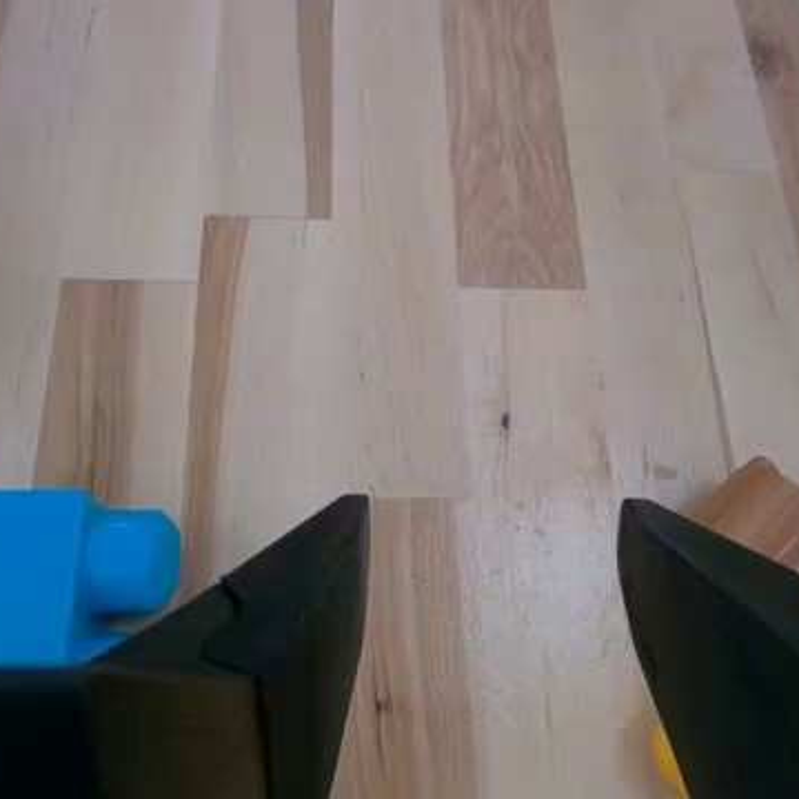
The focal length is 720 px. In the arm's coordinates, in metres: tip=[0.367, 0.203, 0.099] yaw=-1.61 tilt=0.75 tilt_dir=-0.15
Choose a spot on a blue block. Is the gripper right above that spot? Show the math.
Blue block: pixel (36, 580)
Where the gripper would land: (425, 606)
Error right in the picture ~ -0.097 m
Error up in the picture ~ 0.001 m
Picture right, in the arm's axes = (cos(yaw), sin(yaw)) = (cos(-1.61), sin(-1.61)) = (-0.039, -0.999)
Picture up, in the arm's axes = (-sin(yaw), cos(yaw)) = (0.999, -0.039)
Move = error right * picture right + error up * picture up = -0.097 * (-0.039, -0.999) + 0.001 * (0.999, -0.039) = (0.005, 0.097) m
Goal = tip + move = (0.367, 0.203) + (0.005, 0.097) = (0.372, 0.300) m
Length of the move = sqrt(0.005**2 + 0.097**2) = 0.097 m
Lined up (within 0.02 m)? 0.097 >= 0.02, so no
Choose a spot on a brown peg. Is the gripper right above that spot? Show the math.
Brown peg: pixel (762, 511)
Where the gripper would land: (425, 606)
Error right in the picture ~ 0.094 m
Error up in the picture ~ 0.025 m
Picture right, in the arm's axes = (cos(yaw), sin(yaw)) = (cos(-1.61), sin(-1.61)) = (-0.039, -0.999)
Picture up, in the arm's axes = (-sin(yaw), cos(yaw)) = (0.999, -0.039)
Move = error right * picture right + error up * picture up = 0.094 * (-0.039, -0.999) + 0.025 * (0.999, -0.039) = (0.021, -0.095) m
Goal = tip + move = (0.367, 0.203) + (0.021, -0.095) = (0.388, 0.108) m
Length of the move = sqrt(0.021**2 + (-0.095)**2) = 0.097 m
Lined up (within 0.02 m)? 0.097 >= 0.02, so no
